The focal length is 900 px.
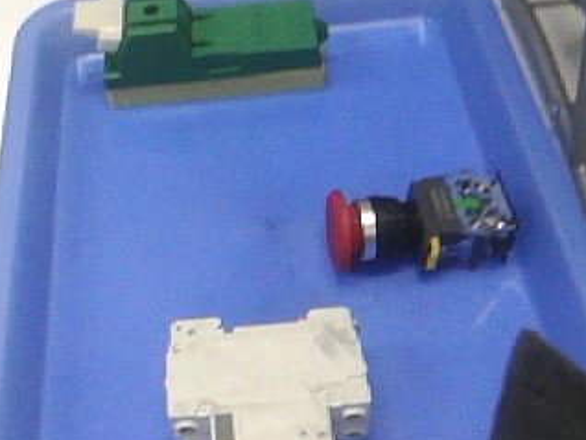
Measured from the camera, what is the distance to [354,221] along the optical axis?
394mm

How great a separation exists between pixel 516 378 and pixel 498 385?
0.289m

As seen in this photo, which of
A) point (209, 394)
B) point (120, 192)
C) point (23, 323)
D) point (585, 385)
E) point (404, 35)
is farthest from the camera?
point (404, 35)

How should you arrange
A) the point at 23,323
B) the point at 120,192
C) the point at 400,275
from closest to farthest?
the point at 23,323 < the point at 400,275 < the point at 120,192

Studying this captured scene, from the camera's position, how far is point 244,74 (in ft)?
1.555

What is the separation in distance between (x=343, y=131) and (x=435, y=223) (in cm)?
9.3

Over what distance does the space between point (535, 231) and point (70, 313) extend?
0.207m

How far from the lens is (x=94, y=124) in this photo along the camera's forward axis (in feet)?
1.564

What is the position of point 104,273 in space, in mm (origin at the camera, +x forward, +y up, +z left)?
(417, -25, 88)

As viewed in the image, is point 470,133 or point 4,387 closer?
point 4,387

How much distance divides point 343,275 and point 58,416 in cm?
14.0

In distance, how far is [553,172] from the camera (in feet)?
1.343

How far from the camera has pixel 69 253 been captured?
0.425 meters

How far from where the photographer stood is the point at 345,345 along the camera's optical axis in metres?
0.351

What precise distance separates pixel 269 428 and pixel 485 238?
0.130 metres

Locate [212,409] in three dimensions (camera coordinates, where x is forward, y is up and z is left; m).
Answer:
(0.335, -0.070, 0.030)

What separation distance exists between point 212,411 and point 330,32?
25.5 centimetres

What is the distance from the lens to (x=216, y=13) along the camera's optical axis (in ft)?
1.574

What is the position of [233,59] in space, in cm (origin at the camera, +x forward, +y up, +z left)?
(46.7, 8.3, 3.1)

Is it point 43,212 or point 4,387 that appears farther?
point 43,212

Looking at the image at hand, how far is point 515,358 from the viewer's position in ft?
0.333

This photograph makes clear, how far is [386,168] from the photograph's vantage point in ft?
1.480

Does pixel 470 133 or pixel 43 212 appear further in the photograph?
pixel 470 133
